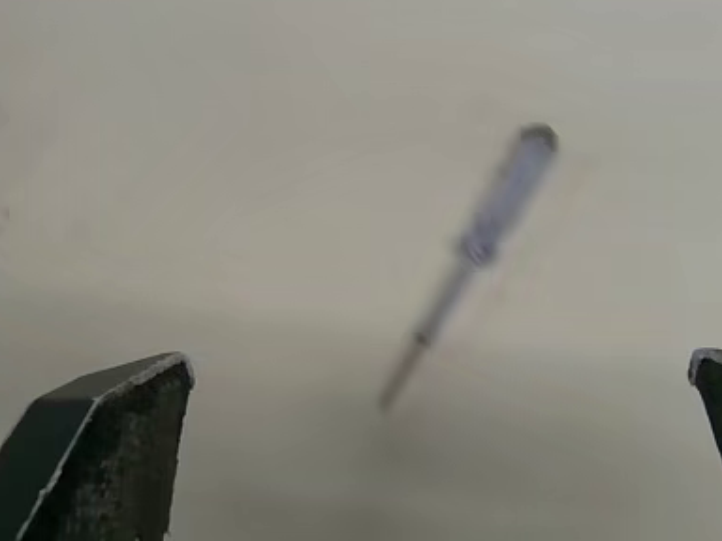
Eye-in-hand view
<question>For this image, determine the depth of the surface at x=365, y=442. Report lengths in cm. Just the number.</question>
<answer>16.3</answer>
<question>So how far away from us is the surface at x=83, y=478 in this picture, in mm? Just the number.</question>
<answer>66</answer>
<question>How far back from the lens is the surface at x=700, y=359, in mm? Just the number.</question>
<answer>97</answer>
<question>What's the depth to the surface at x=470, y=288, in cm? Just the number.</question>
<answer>21.2</answer>
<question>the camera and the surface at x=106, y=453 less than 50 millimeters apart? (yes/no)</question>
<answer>no</answer>
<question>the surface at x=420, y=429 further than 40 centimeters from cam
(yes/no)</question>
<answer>no</answer>
